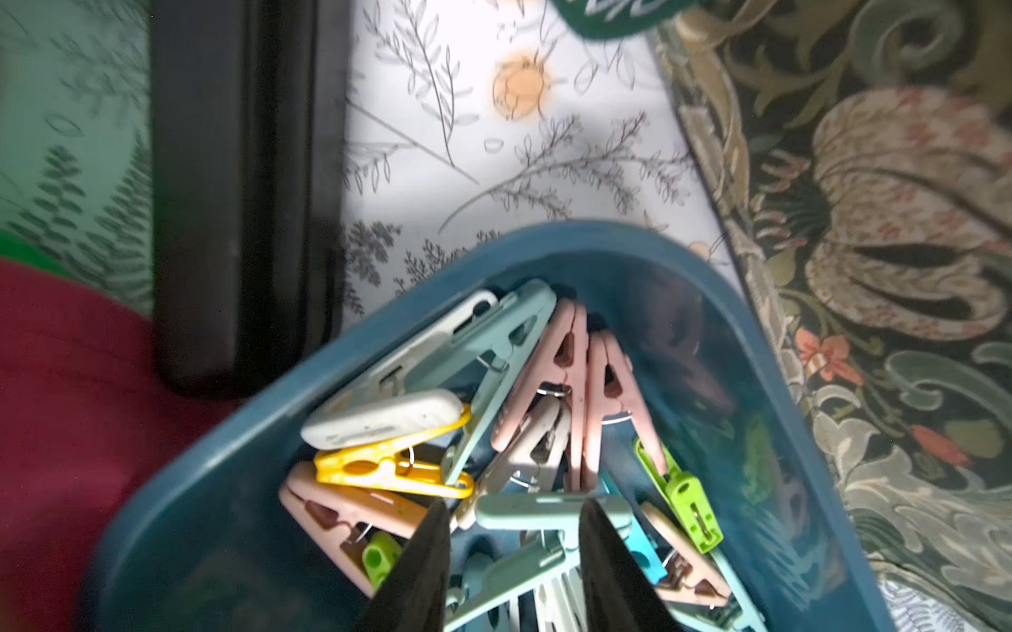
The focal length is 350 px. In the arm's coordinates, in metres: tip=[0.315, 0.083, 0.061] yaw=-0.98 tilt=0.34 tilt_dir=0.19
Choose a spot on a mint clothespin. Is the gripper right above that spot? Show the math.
Mint clothespin: at (547, 511)
Going straight down, the gripper lands at: (500, 455)
Offset right in the picture ≈ 0.014 m
Offset up in the picture ≈ -0.013 m
Picture right, in the arm's axes = (cos(yaw), sin(yaw)) = (cos(-0.98), sin(-0.98)) = (0.557, -0.830)
Picture up, in the arm's axes = (-sin(yaw), cos(yaw)) = (0.830, 0.557)
Move = offset right × picture right + offset up × picture up = 0.014 × (0.557, -0.830) + (-0.013) × (0.830, 0.557) = (-0.003, -0.019) m
New position = tip + move = (0.315, 0.083) + (-0.003, -0.019) = (0.312, 0.064) m
Distance to move = √((-0.003)² + (-0.019)²) = 0.019 m
Lined up (within 0.02 m)? 0.019 < 0.02, so yes
